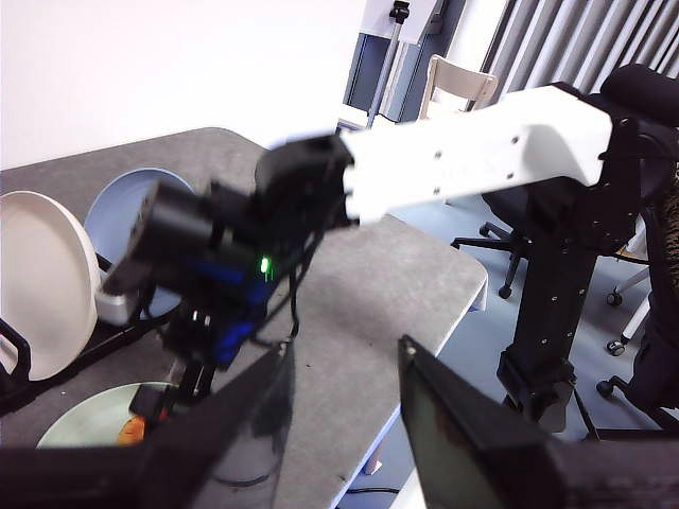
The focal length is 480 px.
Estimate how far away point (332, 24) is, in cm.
135.2
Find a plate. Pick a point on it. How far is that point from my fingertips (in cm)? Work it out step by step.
Where the fingertips would meet: pixel (351, 371), depth ~ 12.3 cm
Plate: pixel (48, 269), depth ~ 52.2 cm
Ahead = object depth - fingertip depth = 52.2 - 12.3 = 39.9 cm
Right of the fingertips ~ -32.3 cm
Down from the fingertips ~ -1.4 cm
Total distance = sqrt(ahead**2 + right**2 + down**2) = sqrt(39.9**2 + (-32.3)**2 + (-1.4)**2) = 51.4 cm
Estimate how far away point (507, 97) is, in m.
0.37
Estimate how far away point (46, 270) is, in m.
0.53
